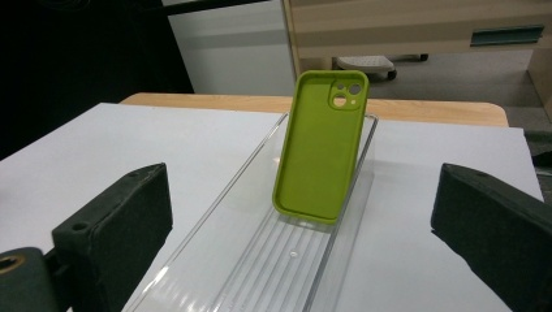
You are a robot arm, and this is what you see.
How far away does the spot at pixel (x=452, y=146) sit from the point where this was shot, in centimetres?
32.5 centimetres
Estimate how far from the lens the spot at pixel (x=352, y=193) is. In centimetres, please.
20.2 centimetres
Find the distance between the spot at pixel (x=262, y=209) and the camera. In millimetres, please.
291 millimetres
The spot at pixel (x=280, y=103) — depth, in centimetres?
54.2 centimetres
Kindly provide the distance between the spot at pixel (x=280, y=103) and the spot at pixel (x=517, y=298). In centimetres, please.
49.6 centimetres
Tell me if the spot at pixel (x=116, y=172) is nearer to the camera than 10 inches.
No
